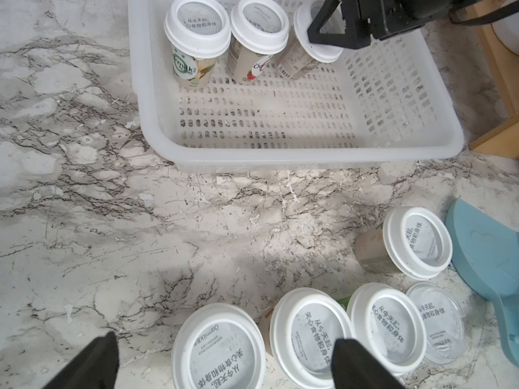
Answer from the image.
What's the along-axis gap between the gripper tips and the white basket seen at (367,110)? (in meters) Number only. 0.328
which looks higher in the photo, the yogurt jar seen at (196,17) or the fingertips the yogurt jar seen at (196,17)
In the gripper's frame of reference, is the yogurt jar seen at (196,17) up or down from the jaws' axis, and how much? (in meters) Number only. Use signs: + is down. -0.112
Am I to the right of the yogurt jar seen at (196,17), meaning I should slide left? yes
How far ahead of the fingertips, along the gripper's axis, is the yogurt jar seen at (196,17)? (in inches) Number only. 11.3
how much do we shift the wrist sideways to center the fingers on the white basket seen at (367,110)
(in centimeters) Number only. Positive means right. +19.9
